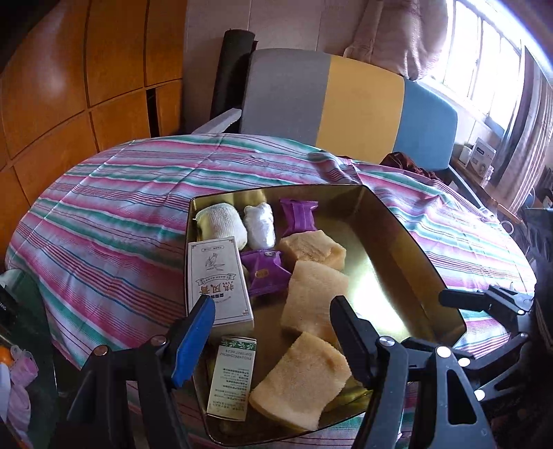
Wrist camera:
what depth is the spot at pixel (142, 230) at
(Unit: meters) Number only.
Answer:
0.284
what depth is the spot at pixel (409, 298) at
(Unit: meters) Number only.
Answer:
0.234
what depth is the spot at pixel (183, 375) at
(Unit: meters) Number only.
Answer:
0.066
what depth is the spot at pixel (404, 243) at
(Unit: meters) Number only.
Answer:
0.254
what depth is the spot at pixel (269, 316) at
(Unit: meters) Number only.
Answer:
0.214
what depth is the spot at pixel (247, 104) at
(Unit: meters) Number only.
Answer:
0.859
